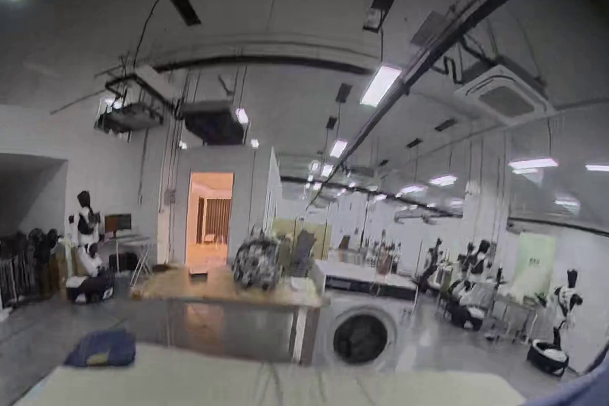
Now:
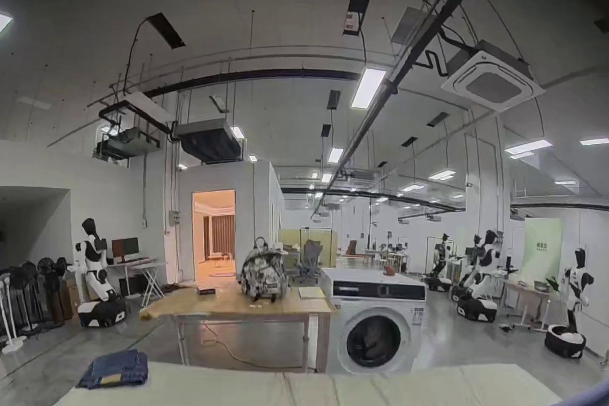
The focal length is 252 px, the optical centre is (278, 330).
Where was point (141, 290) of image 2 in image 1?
[130, 268]
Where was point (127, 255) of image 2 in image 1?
[119, 231]
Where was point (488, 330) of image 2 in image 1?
[472, 339]
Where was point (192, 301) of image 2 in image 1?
[184, 284]
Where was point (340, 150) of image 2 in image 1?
[343, 144]
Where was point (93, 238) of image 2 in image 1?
[86, 211]
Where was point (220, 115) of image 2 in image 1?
[227, 97]
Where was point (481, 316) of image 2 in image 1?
[467, 324]
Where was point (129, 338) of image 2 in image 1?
[115, 316]
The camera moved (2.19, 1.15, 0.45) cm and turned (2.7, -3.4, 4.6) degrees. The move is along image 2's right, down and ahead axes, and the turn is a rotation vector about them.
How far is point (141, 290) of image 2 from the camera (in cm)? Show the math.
Same point in image 1: (130, 268)
Lens distortion: too large to triangulate
Depth by eye ≈ 494.0 cm
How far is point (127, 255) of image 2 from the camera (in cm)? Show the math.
Same point in image 1: (119, 231)
Lens distortion: too large to triangulate
Depth by eye ≈ 455.9 cm
